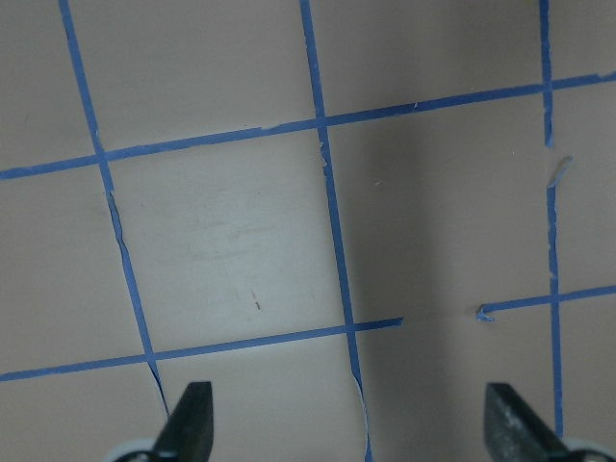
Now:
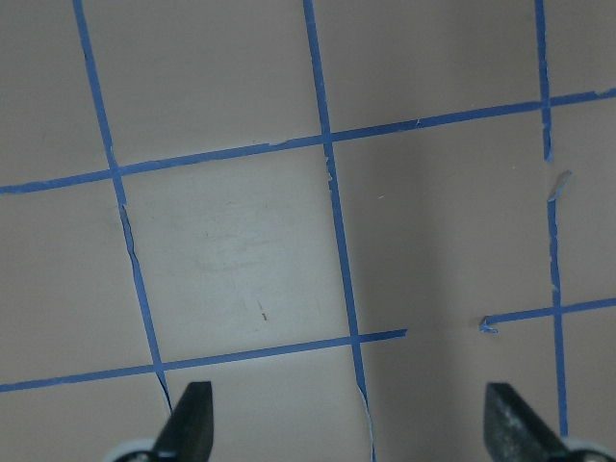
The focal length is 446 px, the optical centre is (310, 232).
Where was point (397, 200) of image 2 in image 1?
[393, 187]
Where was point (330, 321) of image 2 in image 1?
[325, 310]
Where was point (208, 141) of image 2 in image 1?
[198, 124]
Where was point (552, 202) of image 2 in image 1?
[552, 188]
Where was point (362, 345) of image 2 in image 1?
[357, 333]
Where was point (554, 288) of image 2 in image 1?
[552, 276]
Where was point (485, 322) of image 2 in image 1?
[482, 311]
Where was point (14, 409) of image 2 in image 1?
[3, 400]
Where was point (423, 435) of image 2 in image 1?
[418, 423]
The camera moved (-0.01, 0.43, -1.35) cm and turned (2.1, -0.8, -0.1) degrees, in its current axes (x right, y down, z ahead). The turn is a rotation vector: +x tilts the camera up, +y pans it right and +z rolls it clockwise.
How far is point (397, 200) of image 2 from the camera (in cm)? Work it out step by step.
Same point in image 1: (393, 187)
Lens distortion: small
With the camera's turn undone = (393, 187) rotated by (-2.1, 0.8, 0.1) degrees = (399, 204)
Disparity in y = 204 - 200 = 4 px, too small to triangulate
Depth ≈ 50.4 cm
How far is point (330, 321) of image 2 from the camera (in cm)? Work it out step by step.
Same point in image 1: (325, 310)
Lens distortion: small
With the camera's turn undone = (325, 310) rotated by (-2.1, 0.8, 0.1) degrees = (331, 327)
Disparity in y = 327 - 321 = 6 px, too small to triangulate
Depth ≈ 52.9 cm
